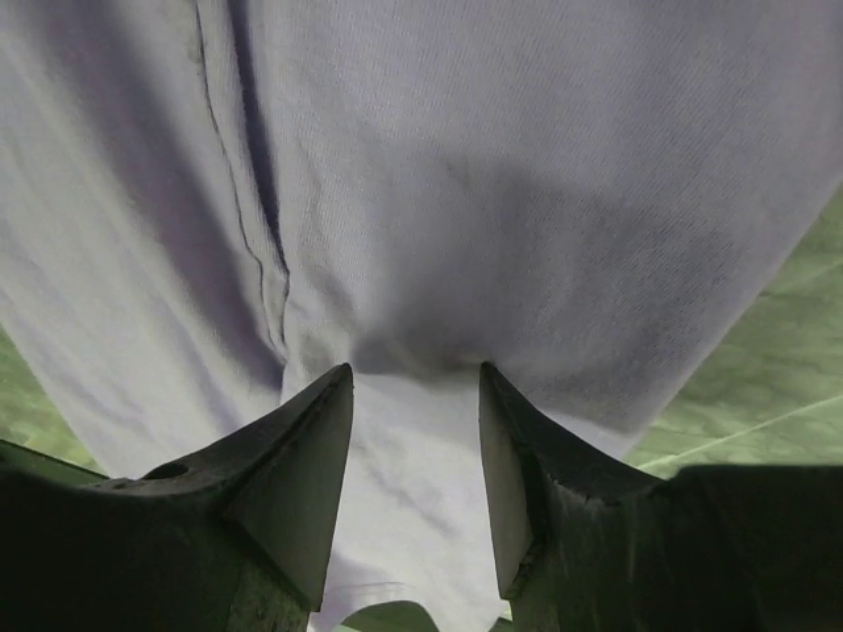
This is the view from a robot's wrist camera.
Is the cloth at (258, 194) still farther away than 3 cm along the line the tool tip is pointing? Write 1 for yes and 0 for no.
0

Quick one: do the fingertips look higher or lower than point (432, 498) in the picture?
higher

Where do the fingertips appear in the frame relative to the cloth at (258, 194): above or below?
below

